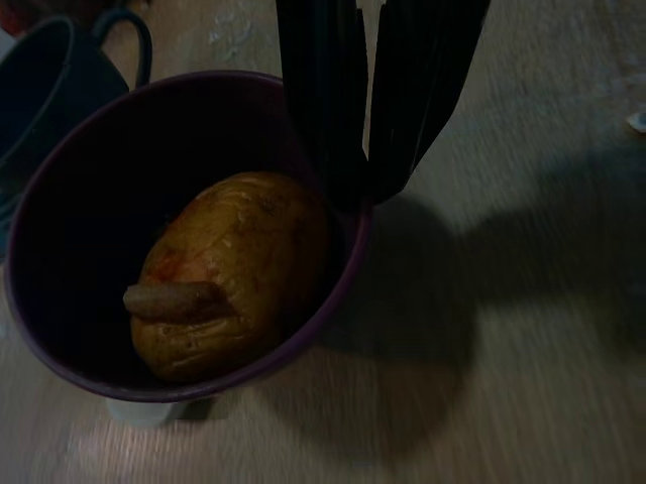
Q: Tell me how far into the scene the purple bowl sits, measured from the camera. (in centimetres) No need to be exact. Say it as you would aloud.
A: ten centimetres
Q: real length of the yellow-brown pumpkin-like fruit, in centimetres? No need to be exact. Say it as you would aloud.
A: seven centimetres
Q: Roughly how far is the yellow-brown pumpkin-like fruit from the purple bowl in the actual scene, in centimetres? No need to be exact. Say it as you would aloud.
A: five centimetres
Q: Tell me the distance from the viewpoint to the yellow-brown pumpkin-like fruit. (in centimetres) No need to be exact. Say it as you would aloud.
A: ten centimetres
